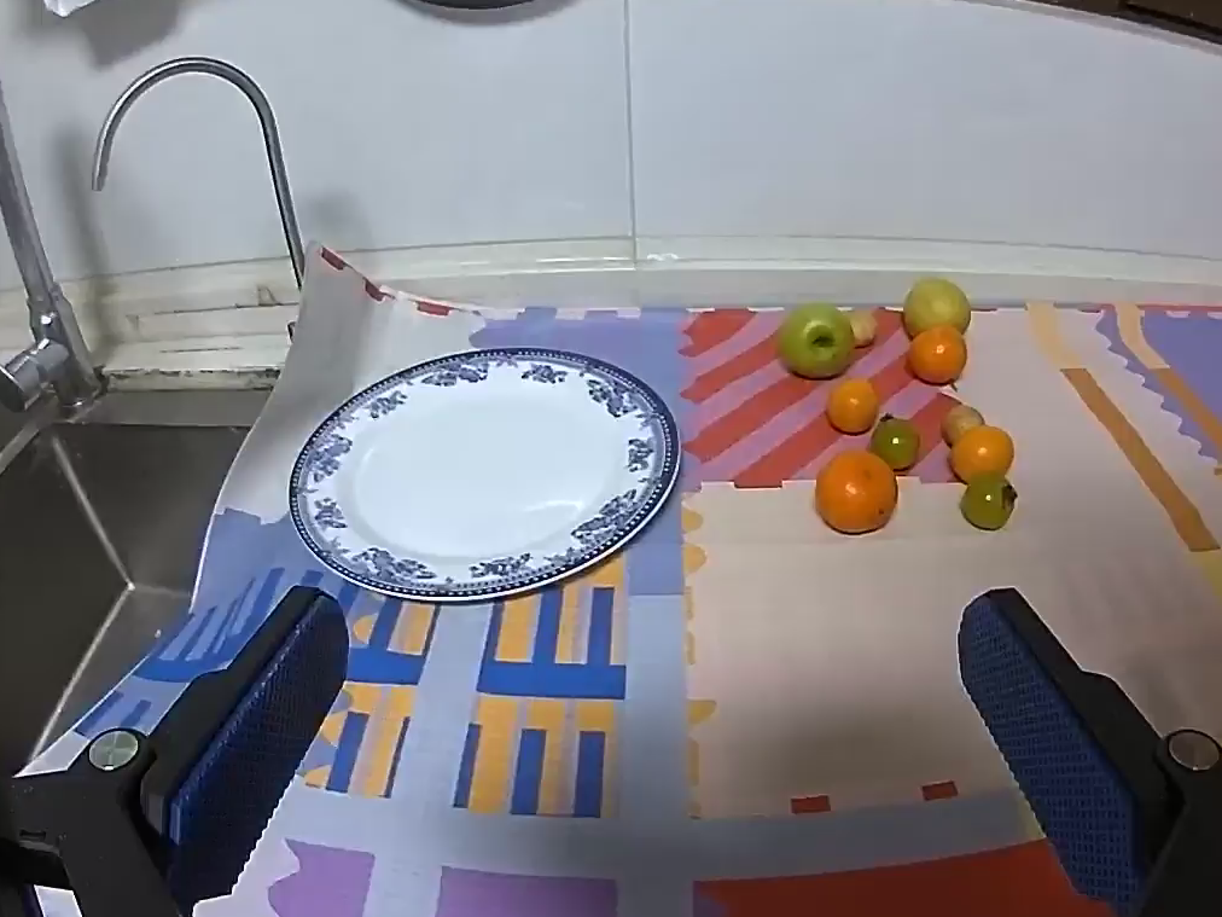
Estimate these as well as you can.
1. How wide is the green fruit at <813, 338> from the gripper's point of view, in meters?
0.049 meters.
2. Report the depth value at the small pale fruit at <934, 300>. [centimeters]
49.3 centimeters.
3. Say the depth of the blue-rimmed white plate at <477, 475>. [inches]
15.8 inches.
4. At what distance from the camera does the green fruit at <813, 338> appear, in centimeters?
46.2 centimeters.
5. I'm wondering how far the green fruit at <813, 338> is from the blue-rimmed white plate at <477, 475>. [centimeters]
22.2 centimeters.
